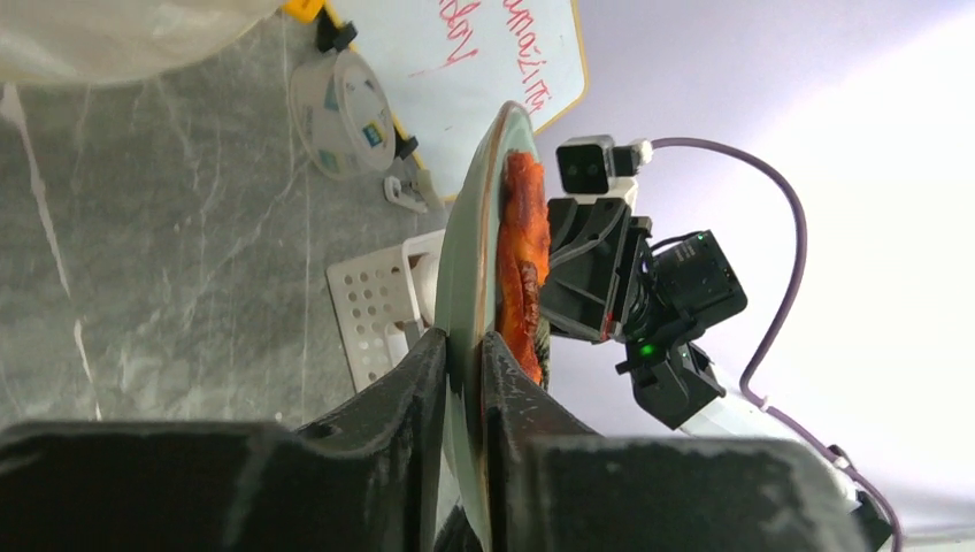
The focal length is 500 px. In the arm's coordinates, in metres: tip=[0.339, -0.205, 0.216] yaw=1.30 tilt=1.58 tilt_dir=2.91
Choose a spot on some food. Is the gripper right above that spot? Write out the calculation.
Food: pixel (522, 235)
Going straight down, the gripper lands at: (3, 426)
Gap right in the picture ≈ 0.027 m
Gap up in the picture ≈ 0.067 m
Picture right, in the arm's axes = (cos(yaw), sin(yaw)) = (cos(1.30), sin(1.30)) = (0.267, 0.964)
Picture up, in the arm's axes = (-sin(yaw), cos(yaw)) = (-0.964, 0.267)
Move = gap right · picture right + gap up · picture up = 0.027 · (0.267, 0.964) + 0.067 · (-0.964, 0.267) = (-0.057, 0.044) m
Target = tip + move = (0.339, -0.205) + (-0.057, 0.044) = (0.282, -0.161) m
Distance to move = √((-0.057)² + 0.044²) = 0.072 m
Lined up (within 0.02 m)? 0.072 ≥ 0.02, so no
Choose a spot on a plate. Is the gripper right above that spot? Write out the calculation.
Plate: pixel (468, 255)
Going straight down, the gripper lands at: (3, 426)
Gap right in the picture ≈ -0.017 m (as if seen from straight overhead; perspective puts the point's pixel right of the landing spot)
Gap up in the picture ≈ 0.016 m
Picture right, in the arm's axes = (cos(yaw), sin(yaw)) = (cos(1.30), sin(1.30)) = (0.267, 0.964)
Picture up, in the arm's axes = (-sin(yaw), cos(yaw)) = (-0.964, 0.267)
Move = gap right · picture right + gap up · picture up = -0.017 · (0.267, 0.964) + 0.016 · (-0.964, 0.267) = (-0.020, -0.012) m
Target = tip + move = (0.339, -0.205) + (-0.020, -0.012) = (0.319, -0.217) m
Distance to move = √((-0.020)² + (-0.012)²) = 0.023 m
Lined up (within 0.02 m)? 0.023 ≥ 0.02, so no
